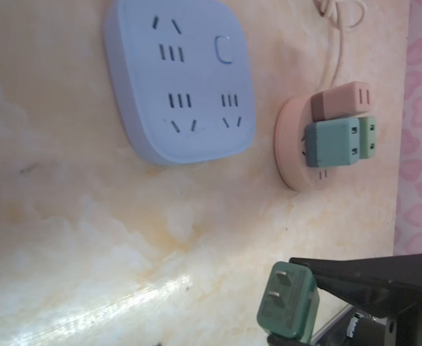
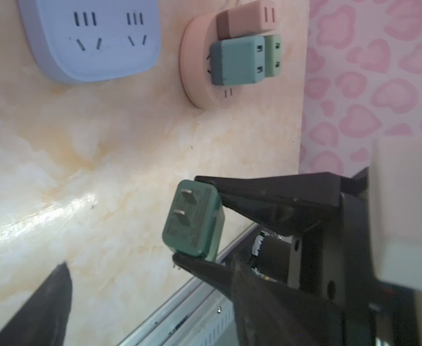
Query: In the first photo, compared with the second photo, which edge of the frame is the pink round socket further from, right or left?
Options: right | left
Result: left
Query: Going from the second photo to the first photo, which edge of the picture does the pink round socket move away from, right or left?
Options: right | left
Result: left
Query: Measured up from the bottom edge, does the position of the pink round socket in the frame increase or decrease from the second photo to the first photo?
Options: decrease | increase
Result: decrease
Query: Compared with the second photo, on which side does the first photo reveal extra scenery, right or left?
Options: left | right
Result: left
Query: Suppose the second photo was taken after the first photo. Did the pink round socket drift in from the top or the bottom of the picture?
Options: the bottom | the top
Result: the bottom
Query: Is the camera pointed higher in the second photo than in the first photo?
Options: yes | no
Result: no
